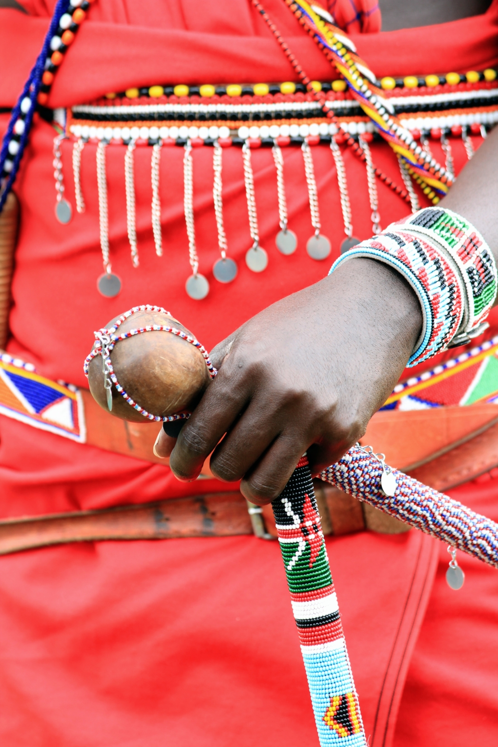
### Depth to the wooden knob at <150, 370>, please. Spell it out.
Forty-six centimetres

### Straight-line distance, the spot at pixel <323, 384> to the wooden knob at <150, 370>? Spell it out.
Eight centimetres

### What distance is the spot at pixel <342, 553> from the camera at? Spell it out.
Sixty-eight centimetres

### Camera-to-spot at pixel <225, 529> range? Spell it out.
Sixty-eight centimetres

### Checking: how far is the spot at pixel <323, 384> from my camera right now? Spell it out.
Forty-nine centimetres

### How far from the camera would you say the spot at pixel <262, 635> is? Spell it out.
Sixty-six centimetres

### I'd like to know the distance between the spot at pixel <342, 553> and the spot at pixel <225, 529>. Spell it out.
Seven centimetres

